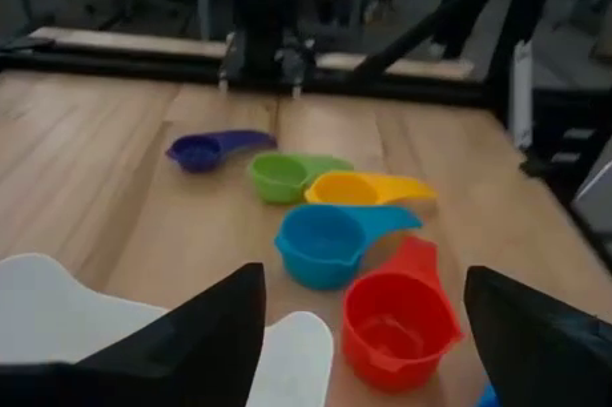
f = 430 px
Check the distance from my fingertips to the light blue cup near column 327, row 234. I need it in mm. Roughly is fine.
264

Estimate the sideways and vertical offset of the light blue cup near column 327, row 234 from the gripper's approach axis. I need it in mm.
left by 18 and down by 88

